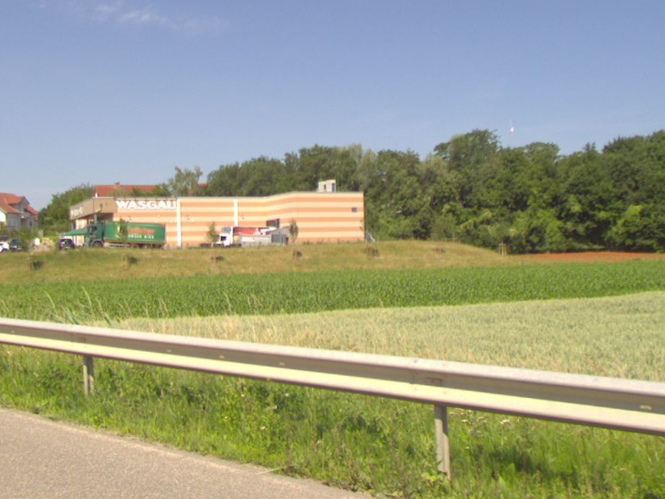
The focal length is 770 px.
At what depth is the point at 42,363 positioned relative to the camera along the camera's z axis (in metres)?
9.52

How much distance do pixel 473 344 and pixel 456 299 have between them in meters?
23.1

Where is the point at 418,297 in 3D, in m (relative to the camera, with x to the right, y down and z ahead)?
(4.59, 2.54, 43.34)

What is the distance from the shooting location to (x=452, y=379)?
13.9 meters

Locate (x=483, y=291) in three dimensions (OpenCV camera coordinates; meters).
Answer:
(8.80, 2.41, 47.48)

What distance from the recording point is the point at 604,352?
1542cm

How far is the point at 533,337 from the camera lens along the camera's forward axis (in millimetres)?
18569

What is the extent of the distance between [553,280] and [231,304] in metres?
28.0

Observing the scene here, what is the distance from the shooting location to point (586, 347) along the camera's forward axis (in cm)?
1688

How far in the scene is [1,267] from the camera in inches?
2950

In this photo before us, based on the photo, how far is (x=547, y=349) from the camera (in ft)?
54.2

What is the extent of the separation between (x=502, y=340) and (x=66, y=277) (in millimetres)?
65545

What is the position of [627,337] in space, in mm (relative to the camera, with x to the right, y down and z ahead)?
(6756, 2002, 18881)

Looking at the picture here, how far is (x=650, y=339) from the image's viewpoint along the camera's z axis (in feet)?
60.6

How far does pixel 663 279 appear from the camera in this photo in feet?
180

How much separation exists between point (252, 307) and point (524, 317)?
609 inches
